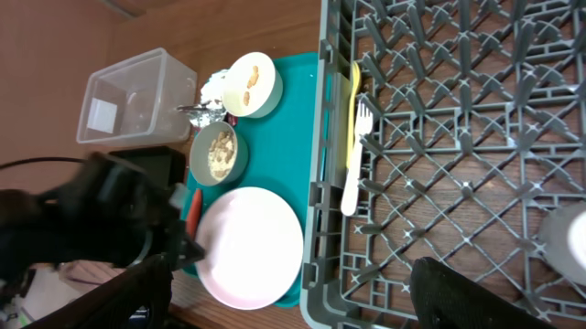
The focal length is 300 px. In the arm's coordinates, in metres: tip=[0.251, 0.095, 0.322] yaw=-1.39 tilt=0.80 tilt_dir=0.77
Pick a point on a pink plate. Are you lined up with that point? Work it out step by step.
Pink plate: at (249, 237)
Where the gripper would land if it went straight down: (421, 238)
Gap right in the image ≈ -0.272 m
Gap up in the image ≈ -0.004 m
Image right, in the arm's axes = (cos(yaw), sin(yaw)) = (cos(-1.39), sin(-1.39)) = (0.180, -0.984)
Image up, in the arm's axes = (-sin(yaw), cos(yaw)) = (0.984, 0.180)
Move = gap right × image right + gap up × image up = -0.272 × (0.180, -0.984) + (-0.004) × (0.984, 0.180) = (-0.053, 0.267) m
New position = tip + move = (0.251, 0.095) + (-0.053, 0.267) = (0.198, 0.362) m
Distance to move = √((-0.053)² + 0.267²) = 0.272 m
Lined up (within 0.02 m)? 0.272 ≥ 0.02, so no
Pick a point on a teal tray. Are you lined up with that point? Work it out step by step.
Teal tray: at (281, 132)
Where the gripper would land if it went straight down: (421, 238)
Gap right in the image ≈ -0.214 m
Gap up in the image ≈ 0.175 m
Image right, in the arm's axes = (cos(yaw), sin(yaw)) = (cos(-1.39), sin(-1.39)) = (0.180, -0.984)
Image up, in the arm's axes = (-sin(yaw), cos(yaw)) = (0.984, 0.180)
Move = gap right × image right + gap up × image up = -0.214 × (0.180, -0.984) + 0.175 × (0.984, 0.180) = (0.134, 0.242) m
New position = tip + move = (0.251, 0.095) + (0.134, 0.242) = (0.385, 0.337) m
Distance to move = √(0.134² + 0.242²) = 0.277 m
Lined up (within 0.02 m)? 0.277 ≥ 0.02, so no
